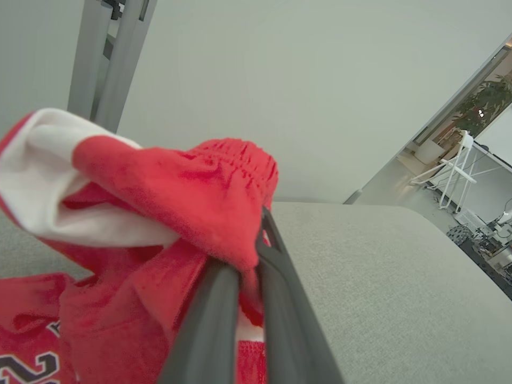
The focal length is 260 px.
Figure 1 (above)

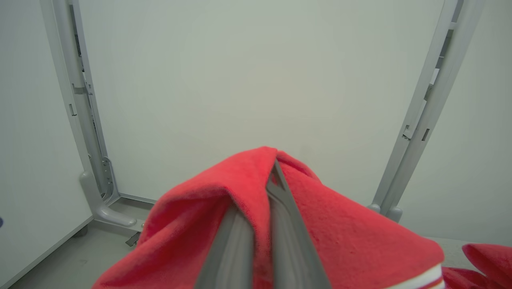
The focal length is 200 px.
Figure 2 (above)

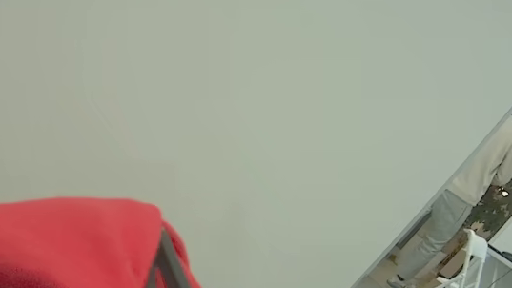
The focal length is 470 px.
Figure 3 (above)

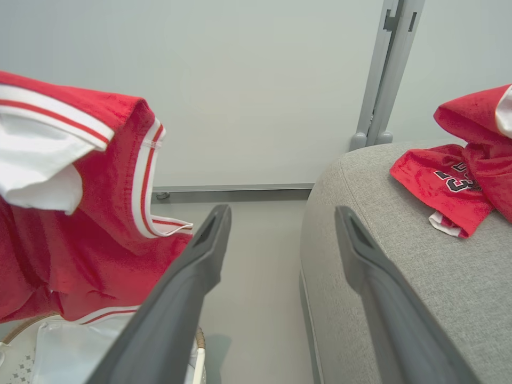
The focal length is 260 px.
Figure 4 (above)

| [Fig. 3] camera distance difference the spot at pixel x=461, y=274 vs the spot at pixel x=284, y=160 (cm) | 278 |
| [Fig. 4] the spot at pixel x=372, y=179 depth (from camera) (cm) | 33 |
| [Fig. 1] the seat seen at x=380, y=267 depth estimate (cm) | 41 |
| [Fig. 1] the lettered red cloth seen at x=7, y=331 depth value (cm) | 14 |
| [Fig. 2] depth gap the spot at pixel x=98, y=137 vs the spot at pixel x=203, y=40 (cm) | 17 |
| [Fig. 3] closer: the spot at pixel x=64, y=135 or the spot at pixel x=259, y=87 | spot at pixel x=64, y=135 |
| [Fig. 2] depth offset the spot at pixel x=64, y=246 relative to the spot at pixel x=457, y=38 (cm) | 20 |
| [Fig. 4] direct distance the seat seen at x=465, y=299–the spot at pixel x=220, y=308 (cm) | 46 |
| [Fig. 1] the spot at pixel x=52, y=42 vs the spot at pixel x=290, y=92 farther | spot at pixel x=290, y=92 |
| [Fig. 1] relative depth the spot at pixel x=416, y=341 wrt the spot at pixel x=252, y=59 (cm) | -17 |
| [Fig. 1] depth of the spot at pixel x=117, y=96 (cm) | 42 |
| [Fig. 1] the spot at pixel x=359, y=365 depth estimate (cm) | 24 |
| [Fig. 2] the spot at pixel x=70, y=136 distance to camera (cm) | 56 |
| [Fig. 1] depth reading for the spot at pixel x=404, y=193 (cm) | 298 |
